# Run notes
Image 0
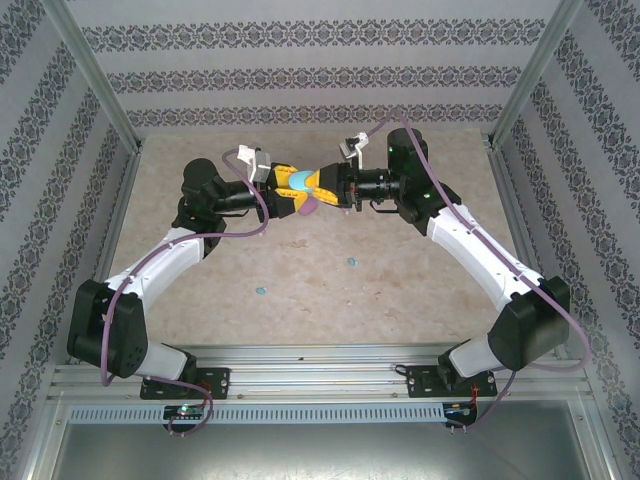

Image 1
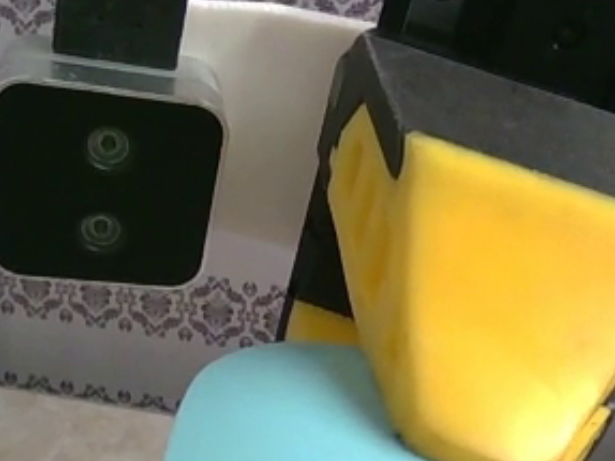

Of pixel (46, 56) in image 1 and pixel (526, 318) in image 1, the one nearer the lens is pixel (526, 318) in image 1.
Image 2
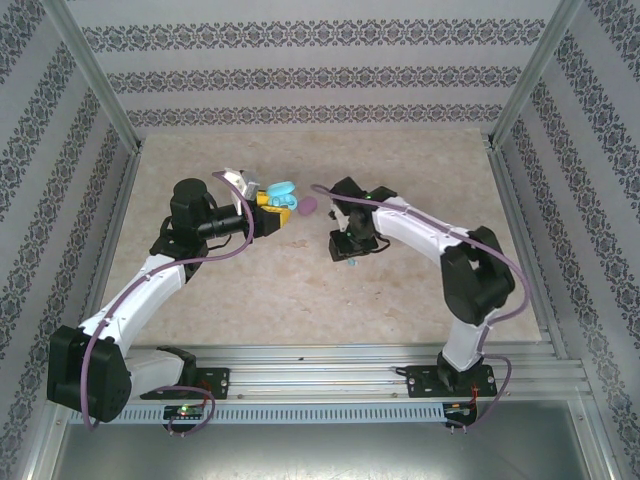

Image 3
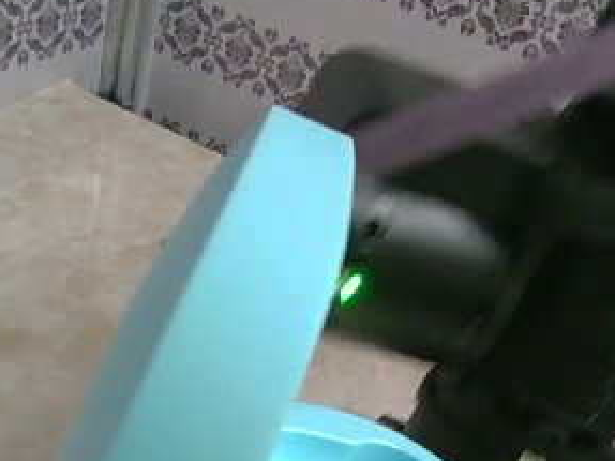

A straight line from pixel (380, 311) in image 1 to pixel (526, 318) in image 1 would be 0.6 inches long.
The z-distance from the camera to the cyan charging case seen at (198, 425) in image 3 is 2.1 inches.
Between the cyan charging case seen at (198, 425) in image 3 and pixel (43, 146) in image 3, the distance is 28.7 inches.
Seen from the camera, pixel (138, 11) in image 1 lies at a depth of 6.1 inches.
